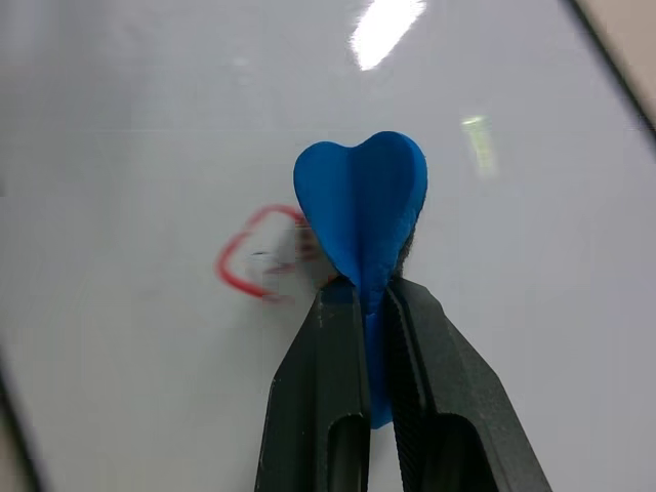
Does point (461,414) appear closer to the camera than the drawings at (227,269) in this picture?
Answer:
Yes.
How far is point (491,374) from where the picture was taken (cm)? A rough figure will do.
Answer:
7 centimeters.
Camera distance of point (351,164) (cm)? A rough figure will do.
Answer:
11 centimeters.
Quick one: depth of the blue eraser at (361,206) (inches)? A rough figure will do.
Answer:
4 inches.
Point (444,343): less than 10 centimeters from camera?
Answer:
Yes.
